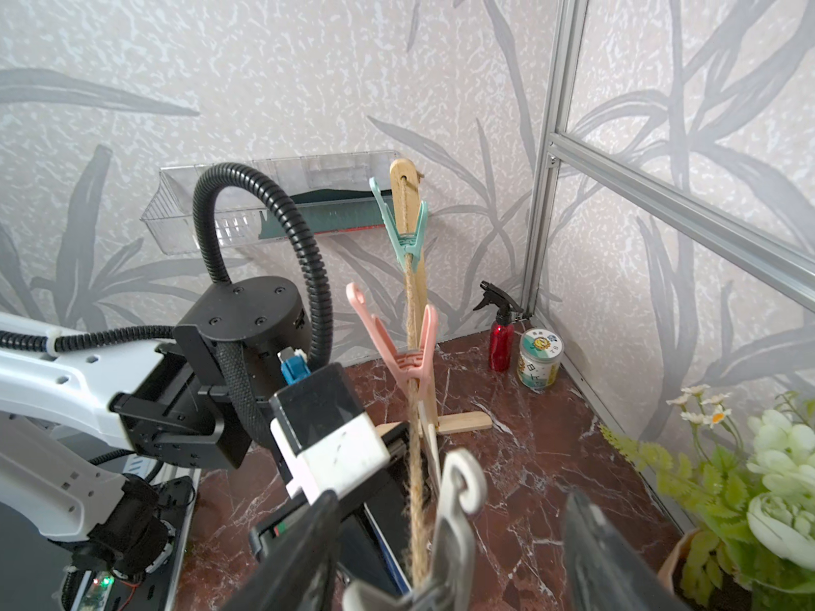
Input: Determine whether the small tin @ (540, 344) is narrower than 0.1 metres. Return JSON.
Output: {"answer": true}
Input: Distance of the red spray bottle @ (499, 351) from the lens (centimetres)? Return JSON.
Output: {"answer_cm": 70.7}
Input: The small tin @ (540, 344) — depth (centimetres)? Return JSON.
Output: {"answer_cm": 67.6}
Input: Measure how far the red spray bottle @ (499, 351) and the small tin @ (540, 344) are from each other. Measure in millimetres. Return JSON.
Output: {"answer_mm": 83}
